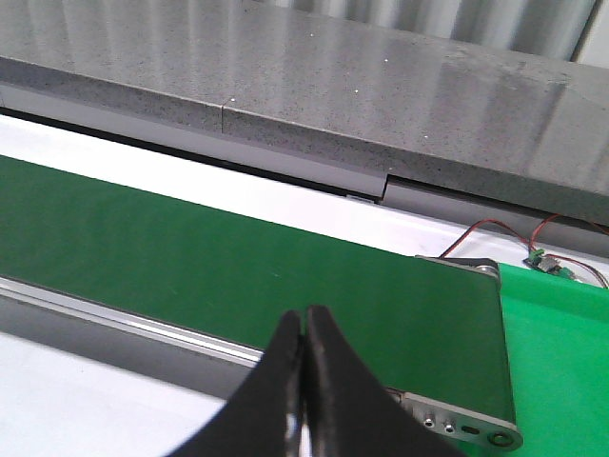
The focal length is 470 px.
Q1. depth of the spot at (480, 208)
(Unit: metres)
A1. 0.596 metres.

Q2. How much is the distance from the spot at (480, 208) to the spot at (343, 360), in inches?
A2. 21.9 inches.

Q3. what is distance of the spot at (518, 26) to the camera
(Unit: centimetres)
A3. 101.9 centimetres.

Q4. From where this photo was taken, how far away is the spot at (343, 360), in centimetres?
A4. 8.6 centimetres.

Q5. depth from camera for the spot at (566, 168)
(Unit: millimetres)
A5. 573 millimetres.

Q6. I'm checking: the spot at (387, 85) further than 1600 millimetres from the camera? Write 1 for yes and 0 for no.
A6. 0

